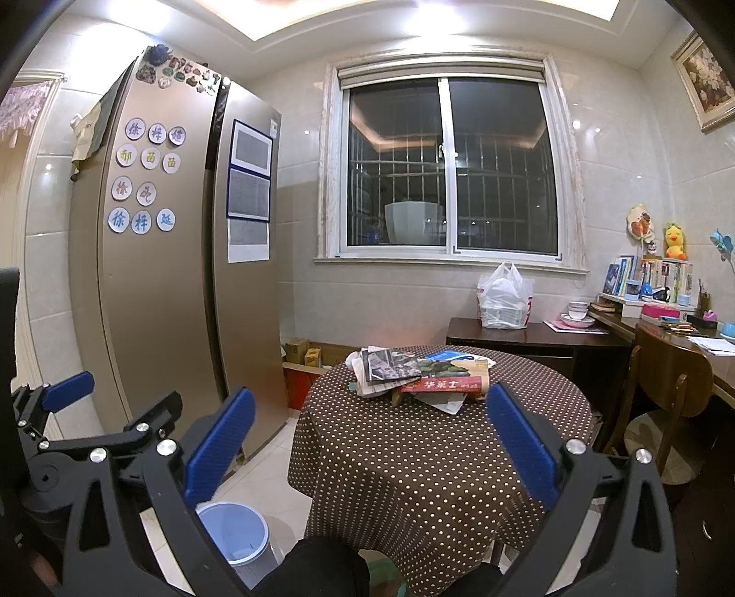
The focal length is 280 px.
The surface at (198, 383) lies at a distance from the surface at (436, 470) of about 91.5 cm.
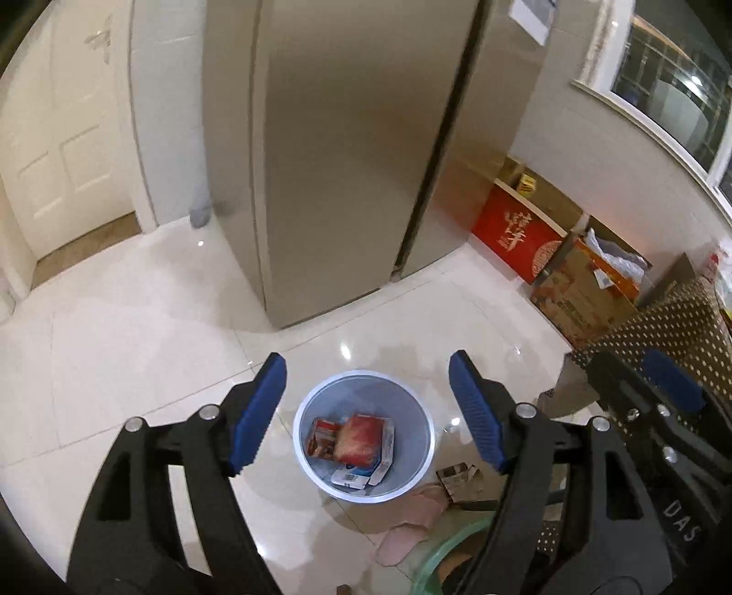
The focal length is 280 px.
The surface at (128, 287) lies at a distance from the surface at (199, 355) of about 45.5 cm.
